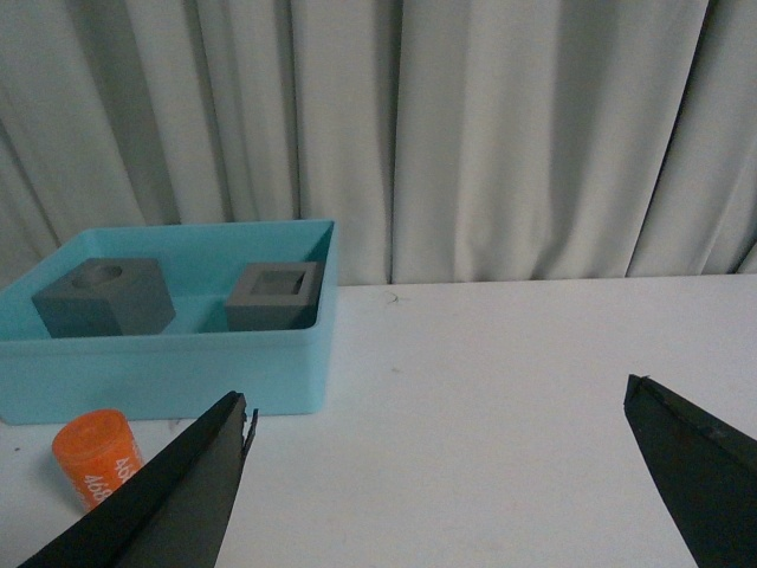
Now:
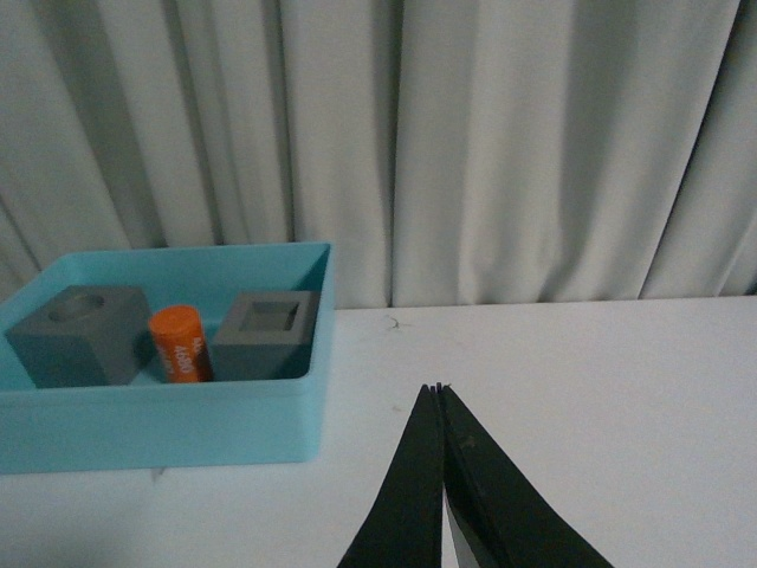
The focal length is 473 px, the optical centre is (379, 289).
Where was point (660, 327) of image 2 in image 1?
[644, 303]
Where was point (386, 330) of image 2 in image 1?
[386, 304]
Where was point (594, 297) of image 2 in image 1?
[583, 275]
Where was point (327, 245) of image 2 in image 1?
[331, 222]
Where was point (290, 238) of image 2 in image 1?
[296, 217]
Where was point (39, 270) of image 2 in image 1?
[59, 245]
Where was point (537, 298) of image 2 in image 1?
[530, 276]
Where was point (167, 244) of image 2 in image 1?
[181, 222]
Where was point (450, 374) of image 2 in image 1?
[446, 341]
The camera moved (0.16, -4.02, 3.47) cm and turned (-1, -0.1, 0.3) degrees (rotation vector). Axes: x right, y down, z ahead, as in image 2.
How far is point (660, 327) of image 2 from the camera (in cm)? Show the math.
In image 1: (644, 303)
Lens distortion: small
Corrected for the turn = (644, 303) rotated by (1, 0.1, -0.3) degrees = (645, 293)
Shift in y = 293 − 327 = -34 px
Pixels from centre = 293 − 289 = 4 px
Depth = (focal length × move down − pixels from centre × move ahead) ÷ shift = (473 × (-4.02) − 4 × 3.47) ÷ (-34) = (-1901.46 − 13.88) ÷ (-34) = -1915.34 ÷ (-34) = 56.3 cm
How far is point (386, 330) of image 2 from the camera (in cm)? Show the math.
In image 1: (386, 304)
Lens distortion: small
Corrected for the turn = (386, 304) rotated by (1, 0.1, -0.3) degrees = (387, 296)
Shift in y = 296 − 330 = -34 px
Pixels from centre = 296 − 289 = 7 px
Depth = (focal length × move down − pixels from centre × move ahead) ÷ shift = (473 × (-4.02) − 7 × 3.47) ÷ (-34) = (-1901.46 − 24.29) ÷ (-34) = -1925.75 ÷ (-34) = 56.6 cm
